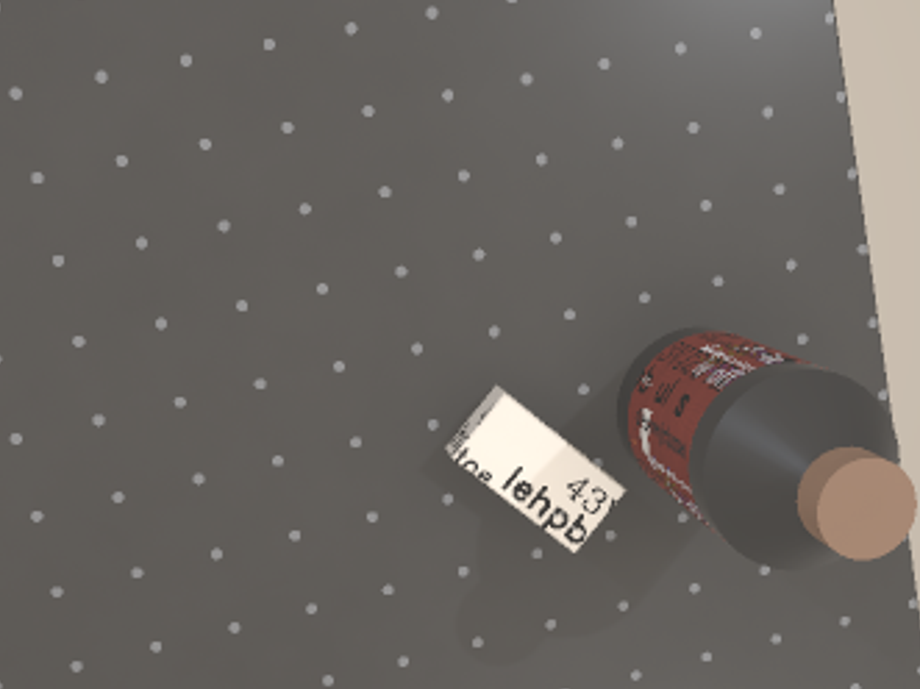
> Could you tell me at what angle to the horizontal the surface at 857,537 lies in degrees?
0 degrees
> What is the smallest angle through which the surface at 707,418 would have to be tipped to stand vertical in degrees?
2 degrees
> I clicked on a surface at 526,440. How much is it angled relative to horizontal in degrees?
0 degrees
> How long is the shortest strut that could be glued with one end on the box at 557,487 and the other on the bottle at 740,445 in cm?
1 cm
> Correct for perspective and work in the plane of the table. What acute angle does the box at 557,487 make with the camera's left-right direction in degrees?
40 degrees
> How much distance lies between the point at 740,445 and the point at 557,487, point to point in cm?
10 cm
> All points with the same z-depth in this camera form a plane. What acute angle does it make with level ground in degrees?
13 degrees
